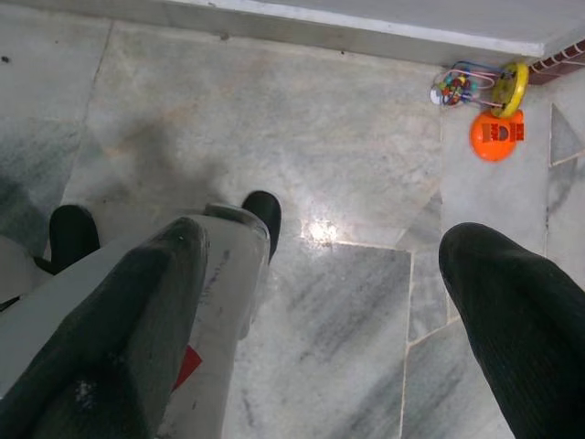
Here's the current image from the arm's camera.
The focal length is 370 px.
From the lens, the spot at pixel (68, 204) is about 60.6 centimetres away.
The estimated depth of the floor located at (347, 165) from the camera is 63.7 centimetres.
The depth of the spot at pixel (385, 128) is 63.8 centimetres.
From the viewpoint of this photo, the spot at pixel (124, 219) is 61.5 centimetres away.
